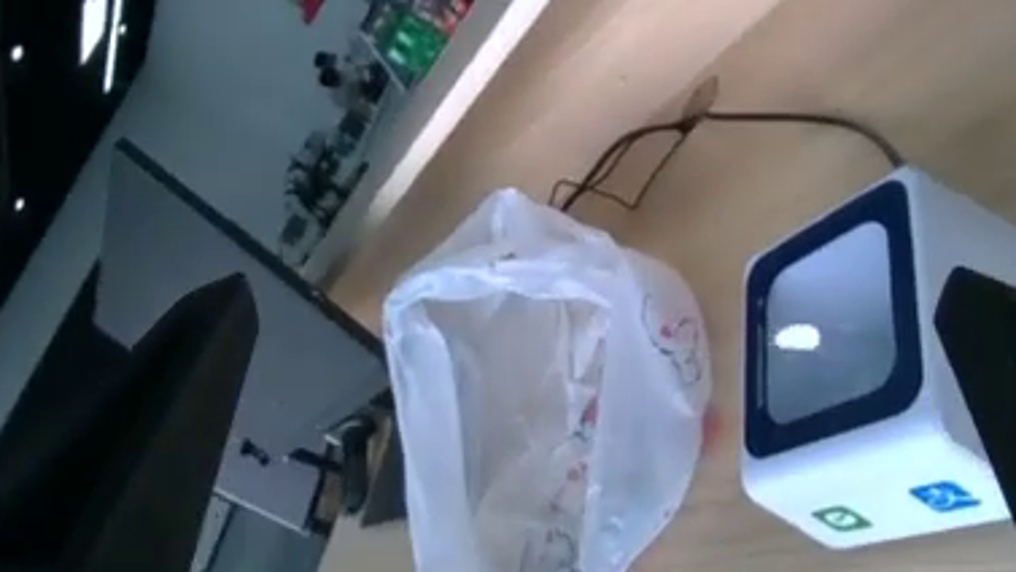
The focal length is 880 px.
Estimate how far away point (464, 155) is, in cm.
84.7
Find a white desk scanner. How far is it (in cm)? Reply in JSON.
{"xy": [861, 460], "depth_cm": 29.1}
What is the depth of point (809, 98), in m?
0.53
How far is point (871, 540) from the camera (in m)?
0.33
